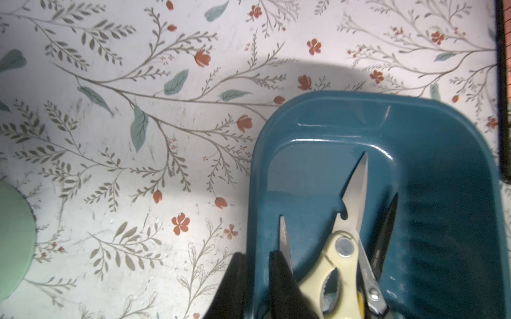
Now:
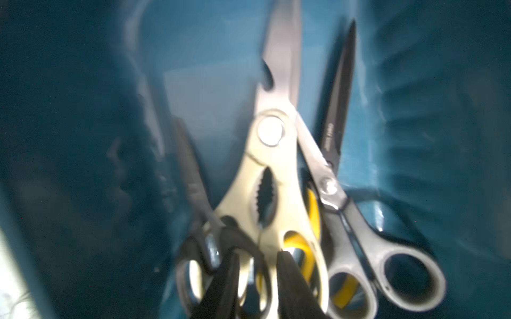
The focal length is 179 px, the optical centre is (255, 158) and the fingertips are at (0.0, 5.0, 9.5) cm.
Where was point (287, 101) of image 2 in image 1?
[354, 229]
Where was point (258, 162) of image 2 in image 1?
[331, 263]
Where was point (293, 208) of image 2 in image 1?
[352, 304]
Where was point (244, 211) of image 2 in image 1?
[317, 297]
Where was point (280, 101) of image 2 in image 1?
[351, 228]
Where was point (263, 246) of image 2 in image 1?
out of view
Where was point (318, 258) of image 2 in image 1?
out of view
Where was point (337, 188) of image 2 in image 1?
[380, 297]
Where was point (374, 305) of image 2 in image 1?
out of view
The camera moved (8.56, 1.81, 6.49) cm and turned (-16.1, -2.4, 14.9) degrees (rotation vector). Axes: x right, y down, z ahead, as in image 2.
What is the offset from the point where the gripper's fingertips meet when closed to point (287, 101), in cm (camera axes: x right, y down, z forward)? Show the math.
Match in image 1: (354, 229)
Lens distortion: small
With the camera's turn undone = (354, 229) rotated by (16.1, 2.4, -14.9) degrees = (367, 150)
Parallax in x = 367 − 287 = 80 px
Pixels from centre = 367 − 255 = 112 px
Depth = (focal length × move right − pixels from centre × move ahead) ÷ parallax = (179 × 8.56 − 112 × 6.49) ÷ 80 = (1532.24 − 726.88) ÷ 80 = 805.36 ÷ 80 = 10.1 cm
Right of the camera ≈ 1.8 cm
Down from the camera ≈ -3.0 cm
Offset = (right, down, depth) − fingertips = (1.8, -3.0, 10.1) − (0.0, 5.0, 9.5) = (1.8, -8.0, 0.6) cm
If I closed now, would that point be between the fingertips? no
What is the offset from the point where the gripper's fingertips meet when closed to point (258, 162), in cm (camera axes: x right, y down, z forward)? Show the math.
Match in image 1: (331, 263)
Lens distortion: small
With the camera's turn undone = (331, 263) rotated by (16.1, 2.4, -14.9) degrees = (349, 184)
Parallax in x = 349 − 258 = 91 px
Pixels from centre = 349 − 255 = 94 px
Depth = (focal length × move right − pixels from centre × move ahead) ÷ parallax = (179 × 8.56 − 94 × 6.49) ÷ 91 = (1532.24 − 610.06) ÷ 91 = 922.18 ÷ 91 = 10.1 cm
Right of the camera = (x − centre x) × depth ÷ focal length = (258 − 255) × 10.1 ÷ 179 = 0.2 cm
Down from the camera = (y − centre y) × depth ÷ focal length = (162 − 158) × 10.1 ÷ 179 = 0.2 cm
Offset = (right, down, depth) − fingertips = (0.2, 0.2, 10.1) − (0.0, 5.0, 9.5) = (0.2, -4.8, 0.6) cm
If I closed now, would that point be between the fingertips? no
